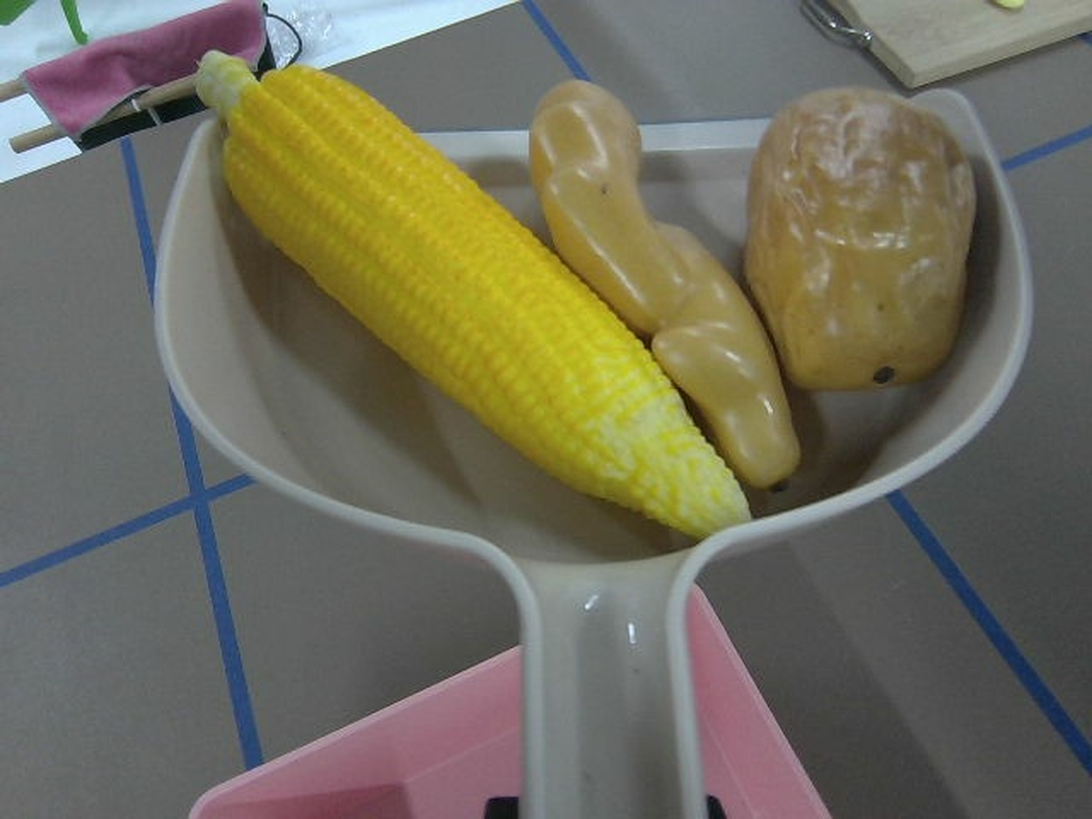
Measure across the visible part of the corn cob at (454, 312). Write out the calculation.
True size ≈ 4.2 cm
Endpoints: (410, 363), (526, 231)
Size in the image = √((526 - 410)² + (363 - 231)²) = 176 px
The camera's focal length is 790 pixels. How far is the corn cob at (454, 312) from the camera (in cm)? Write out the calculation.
Depth = focal length × true size / size in the image = 790 × 4.2 / 176 = 18.9 cm
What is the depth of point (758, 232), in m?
0.19
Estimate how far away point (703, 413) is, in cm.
18.1
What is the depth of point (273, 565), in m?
0.50
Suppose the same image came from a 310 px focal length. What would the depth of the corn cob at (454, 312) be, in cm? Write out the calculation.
Depth = focal length × true size / size in the image = 310 × 4.2 / 176 = 7.4 cm
